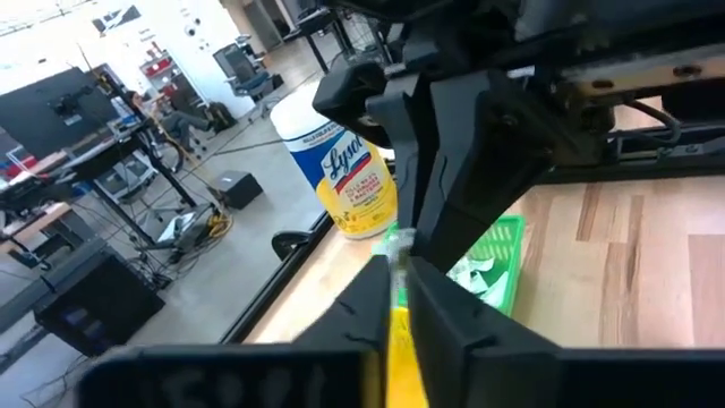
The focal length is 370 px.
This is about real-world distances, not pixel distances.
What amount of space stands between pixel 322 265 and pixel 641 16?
0.482 meters

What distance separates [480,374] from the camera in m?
0.053

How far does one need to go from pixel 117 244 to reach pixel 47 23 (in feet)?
8.898

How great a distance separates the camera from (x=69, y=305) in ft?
6.974

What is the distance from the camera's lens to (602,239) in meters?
0.358

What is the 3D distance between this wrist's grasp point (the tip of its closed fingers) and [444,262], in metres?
0.033

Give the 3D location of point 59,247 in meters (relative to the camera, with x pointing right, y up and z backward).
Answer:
(-2.347, -0.308, -2.780)

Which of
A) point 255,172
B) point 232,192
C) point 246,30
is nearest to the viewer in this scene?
point 232,192

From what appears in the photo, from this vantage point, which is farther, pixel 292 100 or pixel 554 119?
pixel 292 100

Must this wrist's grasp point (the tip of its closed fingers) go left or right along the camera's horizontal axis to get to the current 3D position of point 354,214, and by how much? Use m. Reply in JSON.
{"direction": "left", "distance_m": 0.027}

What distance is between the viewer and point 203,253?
2852 mm

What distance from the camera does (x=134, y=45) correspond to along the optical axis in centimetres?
462.0

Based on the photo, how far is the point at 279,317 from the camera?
1.581ft

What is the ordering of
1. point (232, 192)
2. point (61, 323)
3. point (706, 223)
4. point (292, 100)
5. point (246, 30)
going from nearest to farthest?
point (706, 223) < point (292, 100) < point (61, 323) < point (232, 192) < point (246, 30)

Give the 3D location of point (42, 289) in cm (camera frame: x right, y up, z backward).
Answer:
(-195.7, -49.7, -219.8)

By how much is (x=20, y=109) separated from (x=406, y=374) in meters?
3.093

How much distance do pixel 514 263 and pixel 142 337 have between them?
103.00 inches

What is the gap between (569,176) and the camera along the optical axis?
0.435 metres

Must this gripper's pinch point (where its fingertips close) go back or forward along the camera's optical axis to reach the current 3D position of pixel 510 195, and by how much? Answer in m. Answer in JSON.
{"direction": "forward", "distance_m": 0.032}

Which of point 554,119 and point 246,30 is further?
point 246,30

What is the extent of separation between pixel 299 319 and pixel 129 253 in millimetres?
3300

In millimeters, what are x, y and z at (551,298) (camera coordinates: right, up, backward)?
(169, -83, -334)

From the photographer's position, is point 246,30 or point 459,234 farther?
point 246,30

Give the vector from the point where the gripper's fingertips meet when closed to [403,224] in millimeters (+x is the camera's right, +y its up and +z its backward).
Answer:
(5, 12, -35)

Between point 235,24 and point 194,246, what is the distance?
12.683ft

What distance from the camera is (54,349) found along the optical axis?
2.612 metres

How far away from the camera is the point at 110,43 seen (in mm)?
4428
